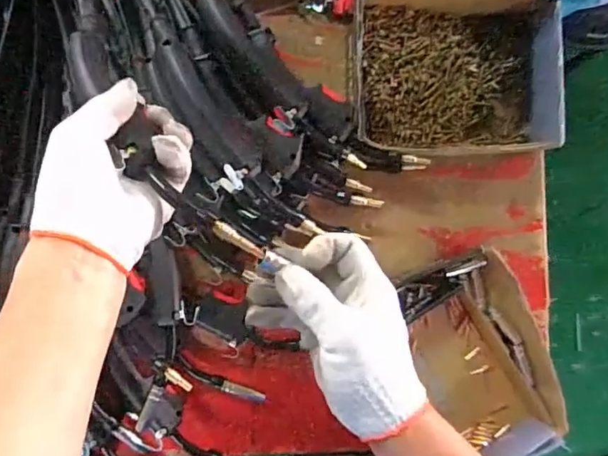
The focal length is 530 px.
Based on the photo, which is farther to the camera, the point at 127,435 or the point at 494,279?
the point at 494,279

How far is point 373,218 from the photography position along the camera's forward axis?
68.2cm

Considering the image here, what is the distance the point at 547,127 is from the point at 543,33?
0.119 metres

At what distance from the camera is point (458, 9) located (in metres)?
0.668

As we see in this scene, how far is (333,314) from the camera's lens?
0.364 m

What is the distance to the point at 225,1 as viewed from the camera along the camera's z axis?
569mm

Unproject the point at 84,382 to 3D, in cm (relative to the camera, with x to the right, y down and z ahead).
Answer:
(-14.2, 10.0, 33.9)

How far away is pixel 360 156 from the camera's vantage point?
62.6 centimetres

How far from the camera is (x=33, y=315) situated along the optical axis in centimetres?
32.5

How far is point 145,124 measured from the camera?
417 mm

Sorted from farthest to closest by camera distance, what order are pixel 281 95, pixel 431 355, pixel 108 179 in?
pixel 431 355 > pixel 281 95 > pixel 108 179

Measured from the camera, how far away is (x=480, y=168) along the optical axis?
2.279 ft

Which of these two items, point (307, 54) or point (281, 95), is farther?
point (307, 54)

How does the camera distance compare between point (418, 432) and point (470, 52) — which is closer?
point (418, 432)

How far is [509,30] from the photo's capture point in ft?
2.226

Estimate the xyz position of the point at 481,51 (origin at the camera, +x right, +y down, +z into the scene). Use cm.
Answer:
(22.8, -22.7, 68.3)

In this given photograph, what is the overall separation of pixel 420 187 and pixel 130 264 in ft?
1.454

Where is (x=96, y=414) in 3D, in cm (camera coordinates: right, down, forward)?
(-23.0, 20.6, 58.1)

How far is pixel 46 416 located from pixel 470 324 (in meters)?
0.482

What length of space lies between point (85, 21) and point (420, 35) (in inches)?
15.84

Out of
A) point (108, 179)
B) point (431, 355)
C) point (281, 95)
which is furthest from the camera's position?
point (431, 355)

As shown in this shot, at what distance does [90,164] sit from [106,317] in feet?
0.347

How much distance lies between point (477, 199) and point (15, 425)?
1.914 feet
